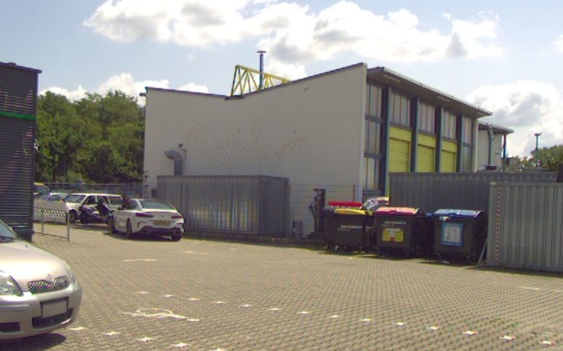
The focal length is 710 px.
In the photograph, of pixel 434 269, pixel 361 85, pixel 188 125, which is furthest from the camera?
pixel 188 125

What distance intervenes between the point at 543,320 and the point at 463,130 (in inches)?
1194

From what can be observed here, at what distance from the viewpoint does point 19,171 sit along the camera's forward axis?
1940cm

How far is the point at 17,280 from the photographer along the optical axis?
20.7 feet

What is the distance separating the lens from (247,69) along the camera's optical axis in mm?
31314

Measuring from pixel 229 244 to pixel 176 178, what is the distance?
323 inches

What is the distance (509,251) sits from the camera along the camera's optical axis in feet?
64.9

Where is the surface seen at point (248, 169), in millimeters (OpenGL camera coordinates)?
(-1408, 215, -29698)

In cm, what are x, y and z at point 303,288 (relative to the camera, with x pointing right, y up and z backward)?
(34, -178, -1173)

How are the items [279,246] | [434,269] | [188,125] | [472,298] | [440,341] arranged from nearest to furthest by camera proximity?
1. [440,341]
2. [472,298]
3. [434,269]
4. [279,246]
5. [188,125]

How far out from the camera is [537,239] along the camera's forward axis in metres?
19.5

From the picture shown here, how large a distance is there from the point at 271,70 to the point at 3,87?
1577 cm

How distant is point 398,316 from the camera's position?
9.62 metres

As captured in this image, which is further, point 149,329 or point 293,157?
point 293,157

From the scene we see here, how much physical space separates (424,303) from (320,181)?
56.4 ft

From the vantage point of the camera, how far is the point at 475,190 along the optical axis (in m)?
22.9

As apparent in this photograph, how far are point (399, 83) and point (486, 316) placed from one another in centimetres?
2162

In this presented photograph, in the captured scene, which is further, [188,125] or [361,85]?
[188,125]

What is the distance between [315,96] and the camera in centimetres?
2839

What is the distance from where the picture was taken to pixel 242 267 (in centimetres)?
1486

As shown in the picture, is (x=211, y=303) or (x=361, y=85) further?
(x=361, y=85)

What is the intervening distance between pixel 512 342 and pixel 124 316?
4449mm

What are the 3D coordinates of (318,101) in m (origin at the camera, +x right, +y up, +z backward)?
(1.35, 2.73, -28.29)
